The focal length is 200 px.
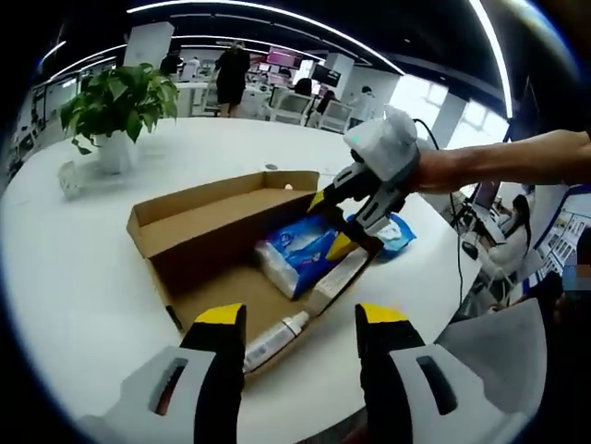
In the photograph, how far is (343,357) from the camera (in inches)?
8.64

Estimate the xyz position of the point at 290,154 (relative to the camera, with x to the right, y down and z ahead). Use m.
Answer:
(-0.046, -0.243, 0.688)

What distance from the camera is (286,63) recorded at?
2.514 m

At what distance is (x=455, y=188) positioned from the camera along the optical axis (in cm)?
19.2

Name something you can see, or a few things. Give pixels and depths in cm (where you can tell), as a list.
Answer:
- open cardboard shoe box (199, 214): 28.7 cm
- white tube (273, 338): 19.3 cm
- potted plant (115, 102)
- round white table (83, 277)
- small white cup (69, 178)

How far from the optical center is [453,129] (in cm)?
332.0

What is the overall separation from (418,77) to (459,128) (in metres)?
1.974

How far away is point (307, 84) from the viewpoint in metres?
2.120

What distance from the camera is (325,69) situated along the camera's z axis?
9.649ft

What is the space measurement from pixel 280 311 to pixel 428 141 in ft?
17.404

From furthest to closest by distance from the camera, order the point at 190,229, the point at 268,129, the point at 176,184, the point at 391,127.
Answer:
the point at 268,129, the point at 176,184, the point at 190,229, the point at 391,127

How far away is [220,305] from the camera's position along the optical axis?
22.8 centimetres

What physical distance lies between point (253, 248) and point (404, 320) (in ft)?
0.816

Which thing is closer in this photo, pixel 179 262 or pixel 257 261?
pixel 179 262

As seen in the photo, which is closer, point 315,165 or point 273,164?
point 273,164

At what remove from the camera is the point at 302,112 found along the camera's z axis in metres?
2.419

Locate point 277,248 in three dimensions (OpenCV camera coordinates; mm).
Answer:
(-36, 40, 273)

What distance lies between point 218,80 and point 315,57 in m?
5.308
